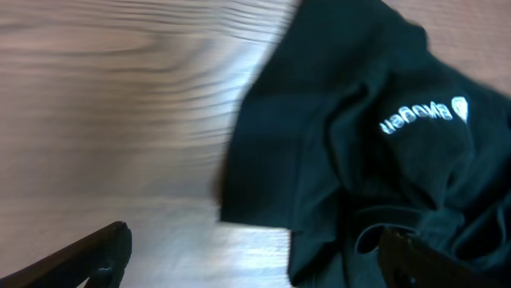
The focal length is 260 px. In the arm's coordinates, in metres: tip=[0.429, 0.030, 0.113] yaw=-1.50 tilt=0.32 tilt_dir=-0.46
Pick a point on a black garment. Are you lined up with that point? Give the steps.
Black garment: pixel (370, 148)
Where the gripper would land: (231, 161)
Error right in the picture ≈ 0.103 m
Error up in the picture ≈ 0.013 m
Picture right, in the arm's axes = (cos(yaw), sin(yaw)) = (cos(-1.50), sin(-1.50)) = (0.071, -0.997)
Picture up, in the arm's axes = (-sin(yaw), cos(yaw)) = (0.997, 0.071)
Move = error right × picture right + error up × picture up = 0.103 × (0.071, -0.997) + 0.013 × (0.997, 0.071) = (0.020, -0.102) m
Target = tip + move = (0.429, 0.030) + (0.020, -0.102) = (0.449, -0.072) m
Length of the move = √(0.020² + (-0.102)²) = 0.104 m
Lined up (within 0.02 m)? 0.104 ≥ 0.02, so no
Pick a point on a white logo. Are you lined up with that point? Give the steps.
White logo: pixel (460, 104)
Where the gripper would land: (231, 161)
Error right in the picture ≈ 0.156 m
Error up in the picture ≈ 0.046 m
Picture right, in the arm's axes = (cos(yaw), sin(yaw)) = (cos(-1.50), sin(-1.50)) = (0.071, -0.997)
Picture up, in the arm's axes = (-sin(yaw), cos(yaw)) = (0.997, 0.071)
Move = error right × picture right + error up × picture up = 0.156 × (0.071, -0.997) + 0.046 × (0.997, 0.071) = (0.057, -0.152) m
Target = tip + move = (0.429, 0.030) + (0.057, -0.152) = (0.486, -0.122) m
Length of the move = √(0.057² + (-0.152)²) = 0.162 m
Lined up (within 0.02 m)? 0.162 ≥ 0.02, so no
